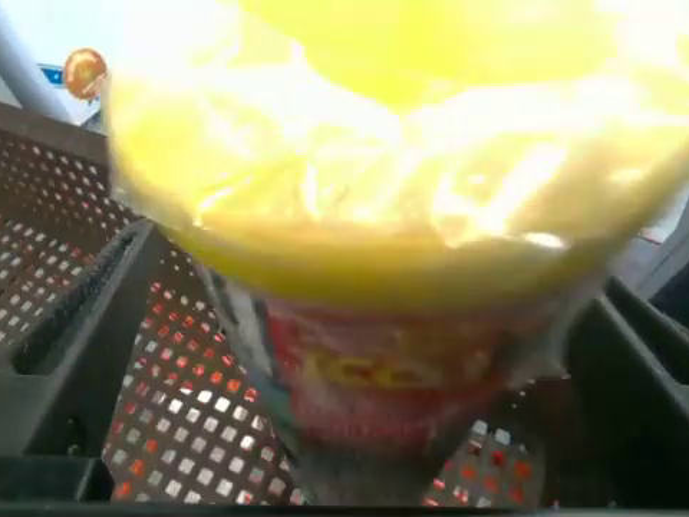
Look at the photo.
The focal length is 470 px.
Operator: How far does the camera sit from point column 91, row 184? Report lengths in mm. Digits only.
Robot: 242
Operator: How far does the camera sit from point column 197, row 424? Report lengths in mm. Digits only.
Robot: 233
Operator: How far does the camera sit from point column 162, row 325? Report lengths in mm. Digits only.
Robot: 261
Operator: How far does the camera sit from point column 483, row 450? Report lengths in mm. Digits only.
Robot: 225
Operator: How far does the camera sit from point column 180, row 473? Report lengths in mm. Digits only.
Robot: 219
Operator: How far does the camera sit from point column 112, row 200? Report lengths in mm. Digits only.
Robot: 243
